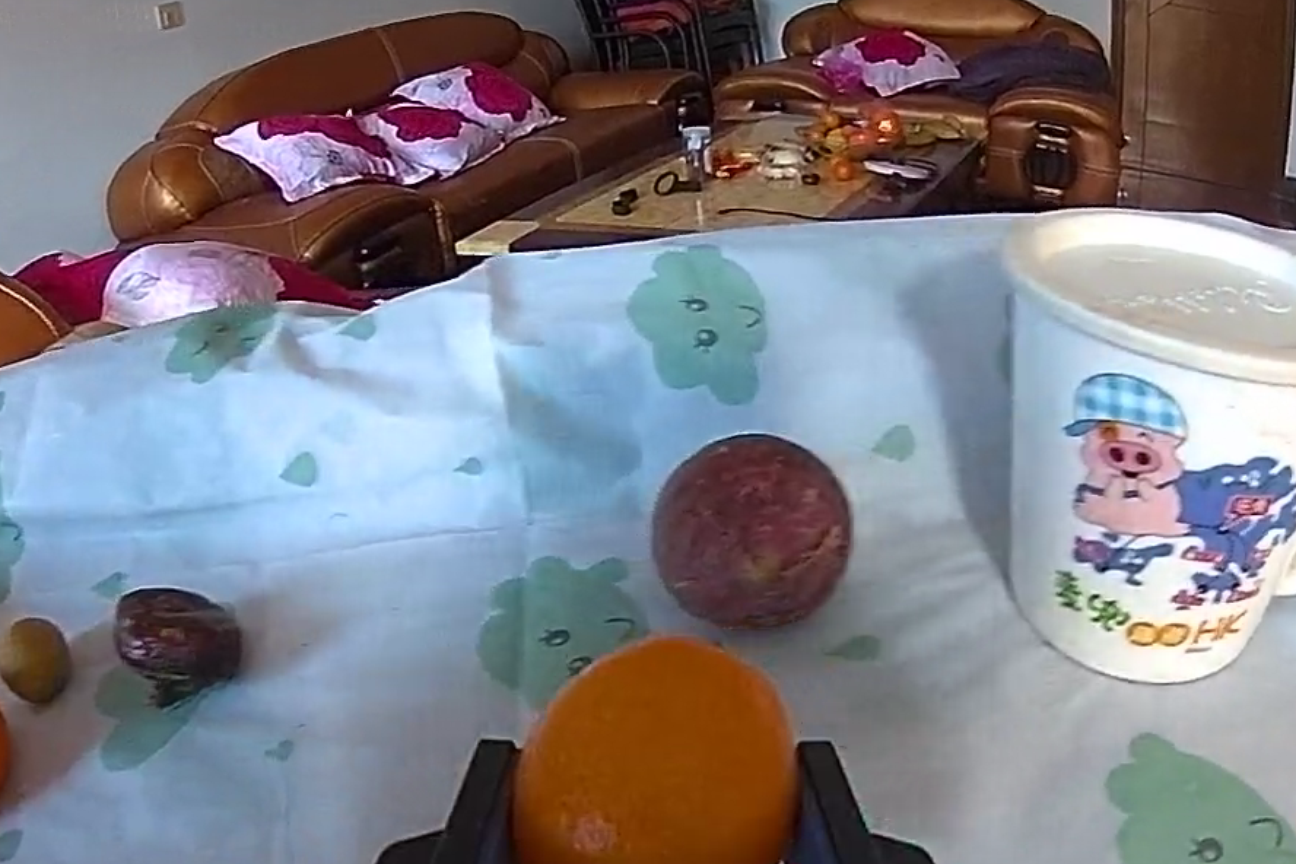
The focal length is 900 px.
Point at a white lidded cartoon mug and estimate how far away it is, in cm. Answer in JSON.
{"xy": [1193, 444], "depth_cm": 15.7}
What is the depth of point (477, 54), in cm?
305.5
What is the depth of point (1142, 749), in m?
0.19
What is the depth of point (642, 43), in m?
3.57
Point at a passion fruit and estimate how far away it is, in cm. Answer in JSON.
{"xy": [753, 527], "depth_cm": 21.0}
